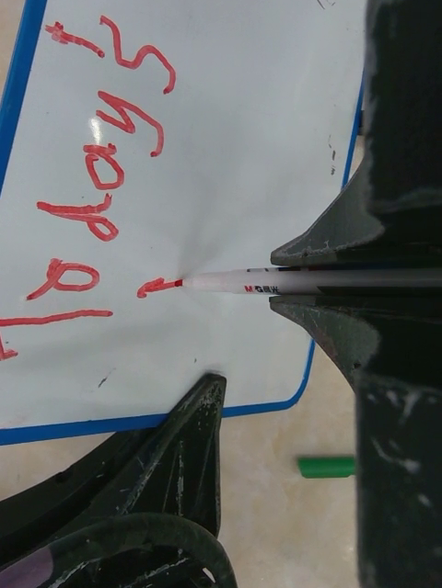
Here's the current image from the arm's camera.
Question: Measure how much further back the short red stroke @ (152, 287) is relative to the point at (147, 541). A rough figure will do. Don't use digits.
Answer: six centimetres

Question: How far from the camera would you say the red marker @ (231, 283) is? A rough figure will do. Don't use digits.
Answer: sixteen centimetres

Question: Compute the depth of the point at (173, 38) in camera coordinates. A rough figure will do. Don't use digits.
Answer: sixteen centimetres

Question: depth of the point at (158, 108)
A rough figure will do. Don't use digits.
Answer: sixteen centimetres

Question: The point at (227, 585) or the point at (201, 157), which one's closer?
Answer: the point at (227, 585)

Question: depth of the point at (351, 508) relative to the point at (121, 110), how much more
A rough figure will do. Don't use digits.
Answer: fourteen centimetres

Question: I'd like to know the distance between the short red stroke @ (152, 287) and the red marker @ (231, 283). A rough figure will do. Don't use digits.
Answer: four centimetres

